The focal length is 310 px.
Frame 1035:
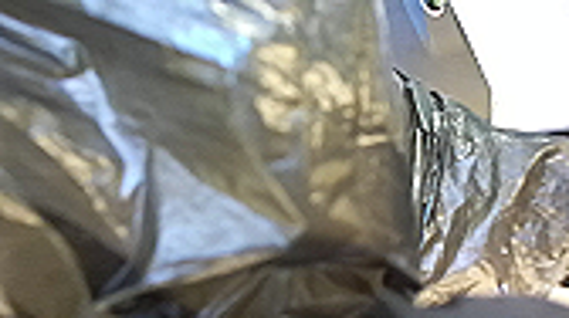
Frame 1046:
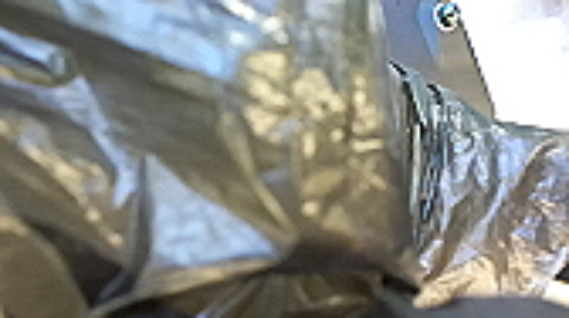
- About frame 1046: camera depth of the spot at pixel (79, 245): 9.3 centimetres
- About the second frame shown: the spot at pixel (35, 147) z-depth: 8.8 centimetres
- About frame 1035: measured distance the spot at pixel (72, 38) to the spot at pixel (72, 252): 6.2 centimetres
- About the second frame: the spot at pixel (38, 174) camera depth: 8.8 centimetres
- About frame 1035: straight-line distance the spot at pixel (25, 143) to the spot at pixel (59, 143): 0.8 centimetres
